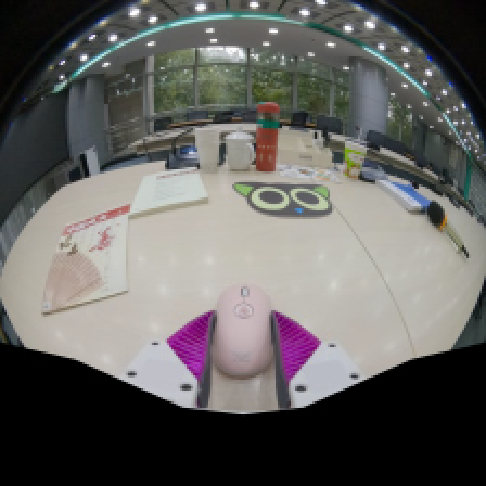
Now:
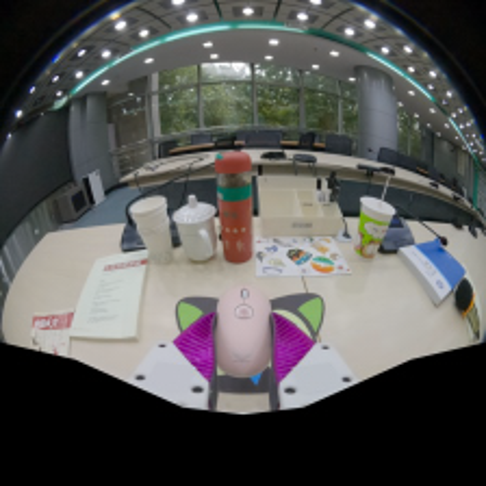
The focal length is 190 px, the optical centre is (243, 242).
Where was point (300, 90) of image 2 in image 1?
[293, 74]
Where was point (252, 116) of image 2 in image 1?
[245, 97]
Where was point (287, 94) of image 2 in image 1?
[280, 77]
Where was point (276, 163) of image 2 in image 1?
hidden
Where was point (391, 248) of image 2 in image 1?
[370, 178]
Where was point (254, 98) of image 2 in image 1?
[249, 80]
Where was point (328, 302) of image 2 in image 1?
[330, 190]
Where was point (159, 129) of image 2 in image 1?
[153, 107]
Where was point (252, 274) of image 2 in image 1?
[278, 176]
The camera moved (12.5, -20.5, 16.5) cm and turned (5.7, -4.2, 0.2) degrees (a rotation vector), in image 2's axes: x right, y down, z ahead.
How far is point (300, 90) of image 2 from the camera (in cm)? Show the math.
Match in image 1: (293, 74)
Lens distortion: too large to triangulate
Estimated depth ~ 363.3 cm
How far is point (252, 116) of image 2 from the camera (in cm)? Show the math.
Match in image 1: (245, 97)
Lens distortion: too large to triangulate
Estimated depth ~ 409.9 cm
